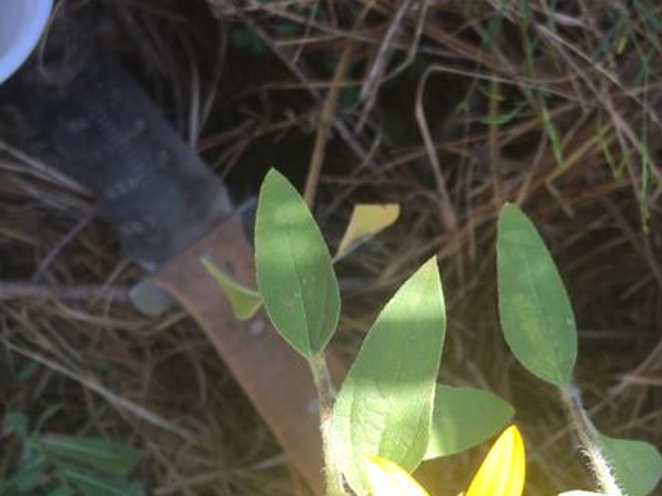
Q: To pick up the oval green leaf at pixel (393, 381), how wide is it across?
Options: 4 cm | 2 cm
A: 2 cm
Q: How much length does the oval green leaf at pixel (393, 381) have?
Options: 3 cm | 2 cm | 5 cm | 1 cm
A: 5 cm
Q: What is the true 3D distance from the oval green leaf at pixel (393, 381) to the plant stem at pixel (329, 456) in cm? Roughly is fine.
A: 2 cm
